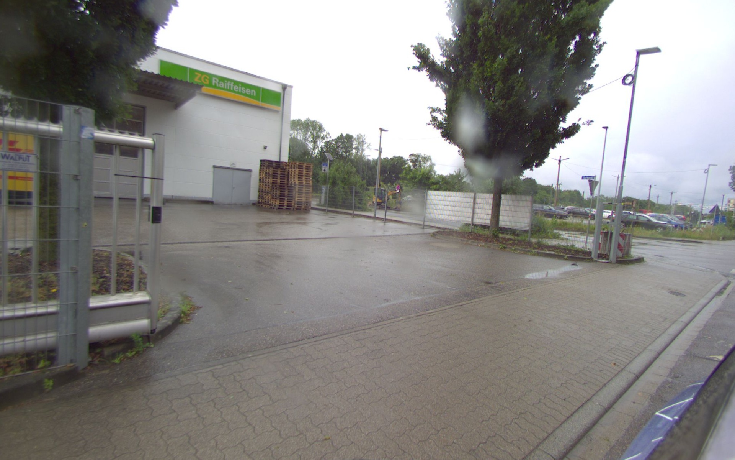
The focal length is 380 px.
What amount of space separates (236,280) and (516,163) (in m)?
10.5

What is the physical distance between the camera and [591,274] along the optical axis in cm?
825

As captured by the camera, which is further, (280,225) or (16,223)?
(280,225)

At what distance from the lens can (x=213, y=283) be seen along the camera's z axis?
5.36 metres

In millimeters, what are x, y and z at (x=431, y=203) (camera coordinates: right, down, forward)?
(3149, -981, 17338)

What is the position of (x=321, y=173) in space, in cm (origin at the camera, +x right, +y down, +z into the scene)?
(-322, -396, 2976)

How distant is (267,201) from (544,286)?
1934 cm

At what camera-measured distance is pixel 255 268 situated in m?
6.70

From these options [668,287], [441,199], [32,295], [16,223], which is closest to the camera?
[16,223]

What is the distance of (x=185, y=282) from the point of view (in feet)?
17.8

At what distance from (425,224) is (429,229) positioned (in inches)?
59.7

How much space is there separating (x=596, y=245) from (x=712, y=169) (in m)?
33.7

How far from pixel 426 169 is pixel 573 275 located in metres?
36.9

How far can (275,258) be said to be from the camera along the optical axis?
7.71 metres

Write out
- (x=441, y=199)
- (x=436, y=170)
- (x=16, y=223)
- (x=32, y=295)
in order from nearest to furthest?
1. (x=16, y=223)
2. (x=32, y=295)
3. (x=441, y=199)
4. (x=436, y=170)

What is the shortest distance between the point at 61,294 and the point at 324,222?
44.9 feet

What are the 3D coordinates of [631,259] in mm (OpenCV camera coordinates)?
(7852, 953, 11112)

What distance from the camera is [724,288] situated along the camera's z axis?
8884mm

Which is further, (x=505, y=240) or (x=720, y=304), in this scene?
(x=505, y=240)

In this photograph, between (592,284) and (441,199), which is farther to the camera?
(441,199)

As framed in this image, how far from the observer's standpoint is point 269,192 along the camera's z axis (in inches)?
916

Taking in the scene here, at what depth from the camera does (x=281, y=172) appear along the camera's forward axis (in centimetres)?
2379

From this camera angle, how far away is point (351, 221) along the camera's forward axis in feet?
59.8
